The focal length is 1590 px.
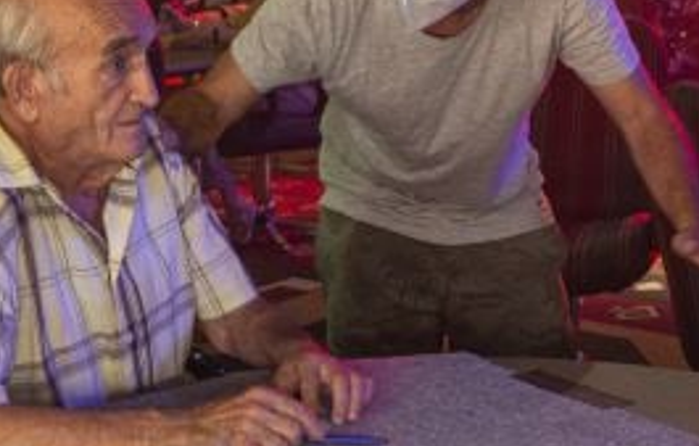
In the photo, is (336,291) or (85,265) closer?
(85,265)

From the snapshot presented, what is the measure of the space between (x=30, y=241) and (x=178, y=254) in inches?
10.6

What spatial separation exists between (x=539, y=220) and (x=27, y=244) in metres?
1.15

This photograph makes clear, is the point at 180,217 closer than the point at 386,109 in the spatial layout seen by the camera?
Yes

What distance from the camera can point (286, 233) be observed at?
666 centimetres

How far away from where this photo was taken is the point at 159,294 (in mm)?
2178

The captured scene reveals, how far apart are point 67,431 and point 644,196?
2.69 meters

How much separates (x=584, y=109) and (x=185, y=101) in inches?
71.5

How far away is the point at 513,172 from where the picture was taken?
2.88 meters

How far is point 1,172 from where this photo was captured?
1.99 metres

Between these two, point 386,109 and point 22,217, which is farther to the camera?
point 386,109

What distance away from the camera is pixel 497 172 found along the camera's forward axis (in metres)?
2.84

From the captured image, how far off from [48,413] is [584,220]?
267 centimetres

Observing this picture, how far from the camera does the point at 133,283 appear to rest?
2.13 meters

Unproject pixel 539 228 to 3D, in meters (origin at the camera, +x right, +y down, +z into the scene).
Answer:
(0.35, 0.01, 2.89)

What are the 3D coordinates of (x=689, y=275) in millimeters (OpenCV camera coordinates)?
(673, 107, 3107)

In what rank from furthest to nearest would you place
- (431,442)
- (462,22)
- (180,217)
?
(462,22)
(180,217)
(431,442)

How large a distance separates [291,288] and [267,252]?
2.24ft

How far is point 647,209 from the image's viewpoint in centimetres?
422

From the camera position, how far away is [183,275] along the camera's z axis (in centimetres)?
224

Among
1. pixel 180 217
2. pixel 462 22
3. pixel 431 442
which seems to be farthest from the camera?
pixel 462 22

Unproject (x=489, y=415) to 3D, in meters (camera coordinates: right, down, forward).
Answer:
(0.17, 0.23, 1.91)

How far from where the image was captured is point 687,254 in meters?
2.40
